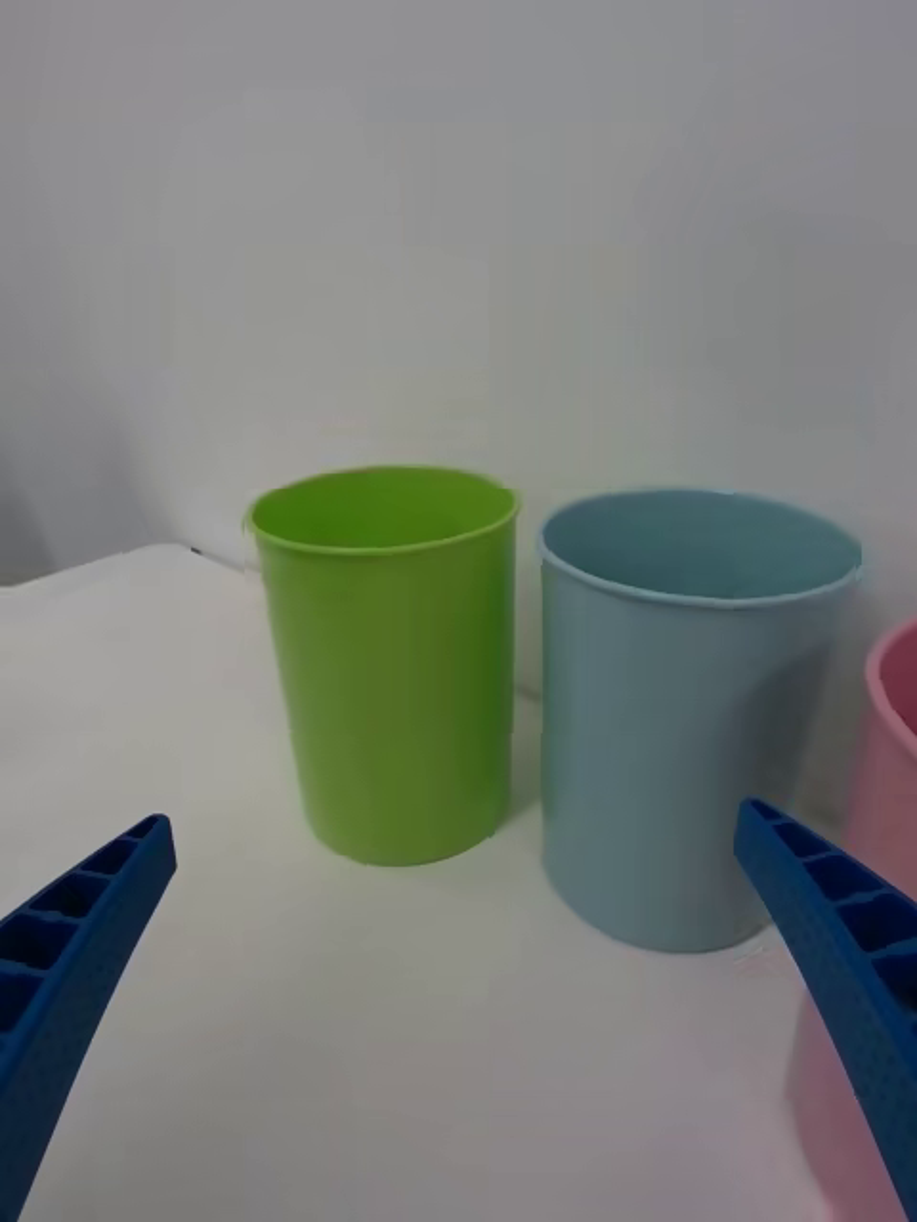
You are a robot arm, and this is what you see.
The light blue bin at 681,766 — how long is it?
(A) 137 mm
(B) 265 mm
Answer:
(B) 265 mm
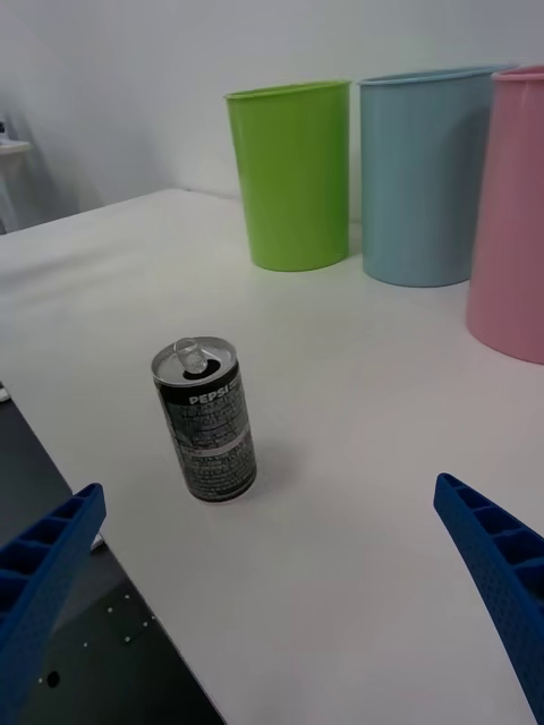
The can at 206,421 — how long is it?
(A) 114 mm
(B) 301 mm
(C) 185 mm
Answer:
(A) 114 mm
